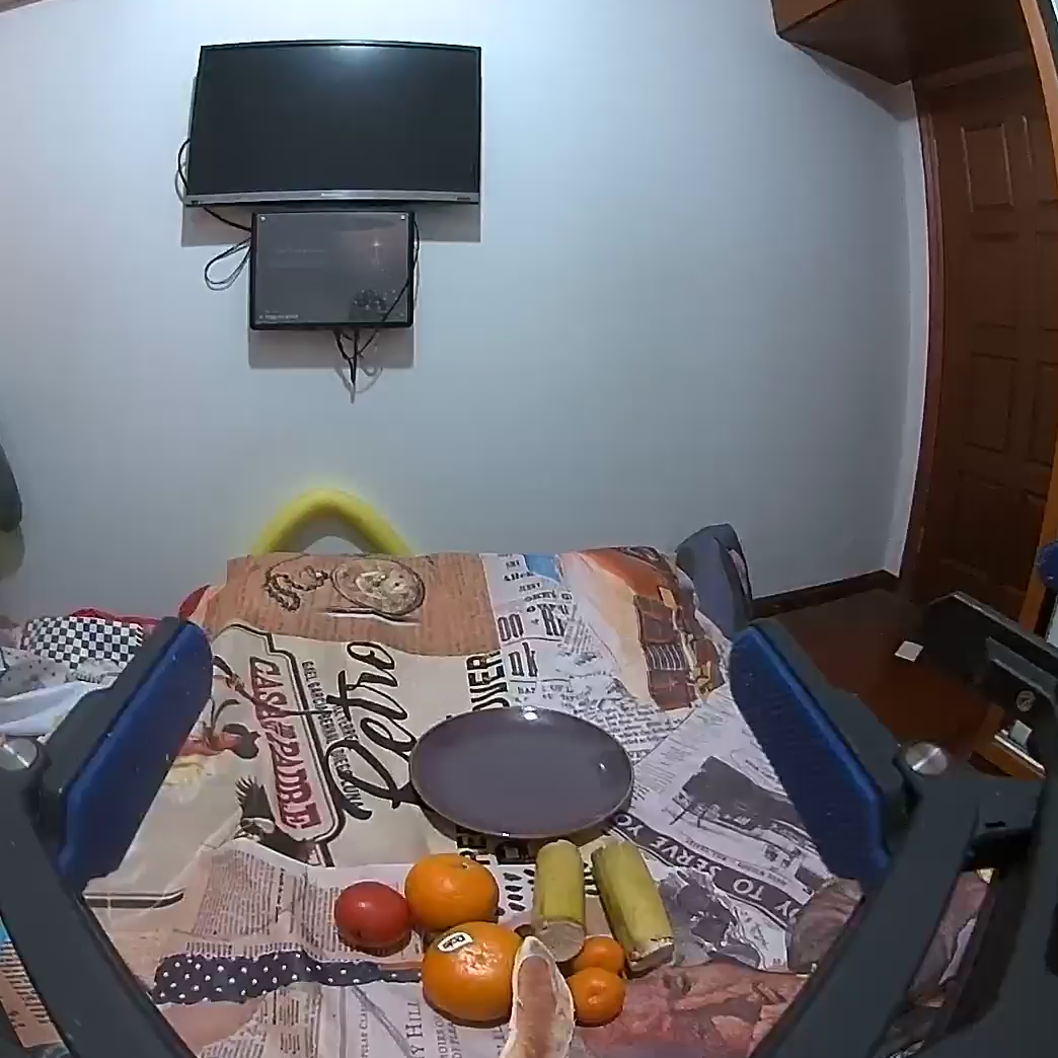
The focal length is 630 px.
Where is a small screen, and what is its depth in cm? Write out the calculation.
Position in the image: (331, 271)
Endpoints: (249, 273), (417, 273)
Span in the image = 417 - 249 = 168 px
True span ≈ 39.9 cm
Distance from the camera = focal length × true span / span in the image = 630 × 39.9 / 168 = 149.6 cm
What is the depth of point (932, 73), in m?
1.518
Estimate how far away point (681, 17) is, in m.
1.533
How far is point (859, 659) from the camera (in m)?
1.649
